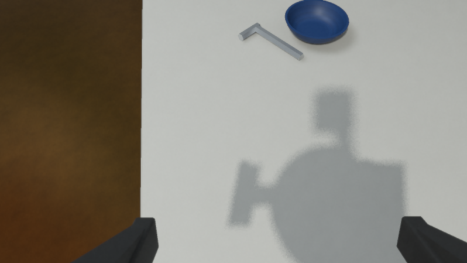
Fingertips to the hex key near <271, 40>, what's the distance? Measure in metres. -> about 0.302m
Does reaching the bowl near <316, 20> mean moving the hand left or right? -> right
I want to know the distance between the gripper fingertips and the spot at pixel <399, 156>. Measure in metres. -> about 0.220m
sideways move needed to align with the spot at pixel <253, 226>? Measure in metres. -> left: 0.007m
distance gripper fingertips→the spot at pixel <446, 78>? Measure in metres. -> about 0.330m
